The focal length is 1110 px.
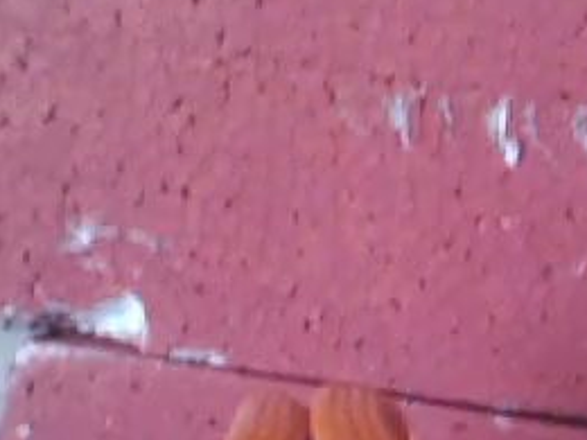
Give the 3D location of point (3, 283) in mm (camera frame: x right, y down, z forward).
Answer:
(-46, 10, 179)

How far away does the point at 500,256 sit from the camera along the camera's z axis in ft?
0.560

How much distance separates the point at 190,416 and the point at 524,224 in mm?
60

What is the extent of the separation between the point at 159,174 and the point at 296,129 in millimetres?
23

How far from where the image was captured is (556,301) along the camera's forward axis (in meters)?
0.170

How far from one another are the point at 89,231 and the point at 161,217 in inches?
0.47

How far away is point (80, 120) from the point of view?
0.177m

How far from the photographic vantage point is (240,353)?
0.577ft

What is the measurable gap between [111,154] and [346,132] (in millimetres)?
37

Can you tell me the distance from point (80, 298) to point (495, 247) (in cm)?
6.6

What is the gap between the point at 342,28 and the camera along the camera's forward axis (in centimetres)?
17.2

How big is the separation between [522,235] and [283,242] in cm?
3.7

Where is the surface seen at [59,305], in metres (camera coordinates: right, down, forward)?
(-0.037, 0.014, 0.179)

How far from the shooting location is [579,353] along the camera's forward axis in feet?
0.559

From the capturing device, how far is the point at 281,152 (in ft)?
0.570

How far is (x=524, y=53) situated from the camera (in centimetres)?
16.9

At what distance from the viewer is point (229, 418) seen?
17.6cm

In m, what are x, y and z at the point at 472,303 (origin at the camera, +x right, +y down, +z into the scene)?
(0.028, 0.013, 0.172)
